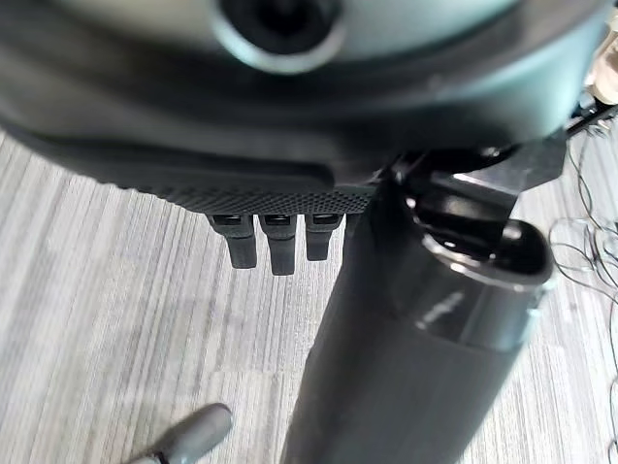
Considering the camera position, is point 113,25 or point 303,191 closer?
point 113,25

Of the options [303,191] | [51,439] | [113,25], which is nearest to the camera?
[113,25]

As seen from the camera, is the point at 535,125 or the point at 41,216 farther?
the point at 41,216

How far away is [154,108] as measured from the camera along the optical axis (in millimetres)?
50

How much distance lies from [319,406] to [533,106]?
7.3 centimetres

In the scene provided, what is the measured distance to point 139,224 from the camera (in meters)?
0.646

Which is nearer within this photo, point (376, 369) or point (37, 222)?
point (376, 369)

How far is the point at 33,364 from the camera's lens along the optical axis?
526 millimetres

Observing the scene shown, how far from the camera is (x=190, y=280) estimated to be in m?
0.619

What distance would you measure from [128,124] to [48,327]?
0.693 meters

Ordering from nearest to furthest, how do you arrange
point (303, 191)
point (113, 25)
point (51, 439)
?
point (113, 25) < point (303, 191) < point (51, 439)

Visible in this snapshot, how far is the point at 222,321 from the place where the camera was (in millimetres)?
599

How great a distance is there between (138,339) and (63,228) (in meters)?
0.276

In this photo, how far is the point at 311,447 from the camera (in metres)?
0.075

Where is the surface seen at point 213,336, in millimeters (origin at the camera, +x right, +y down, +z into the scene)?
(-188, 207, 586)

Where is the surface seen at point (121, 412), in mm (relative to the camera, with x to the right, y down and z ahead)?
(-327, 315, 520)

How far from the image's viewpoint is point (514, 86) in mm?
47

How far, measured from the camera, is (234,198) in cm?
8.3

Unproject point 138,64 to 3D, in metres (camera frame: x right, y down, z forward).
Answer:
(-0.026, -0.025, 0.047)

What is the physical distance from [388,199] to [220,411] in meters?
0.573

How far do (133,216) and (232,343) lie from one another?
34.1 centimetres

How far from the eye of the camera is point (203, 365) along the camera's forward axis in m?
0.565

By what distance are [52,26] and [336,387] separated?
0.075 meters
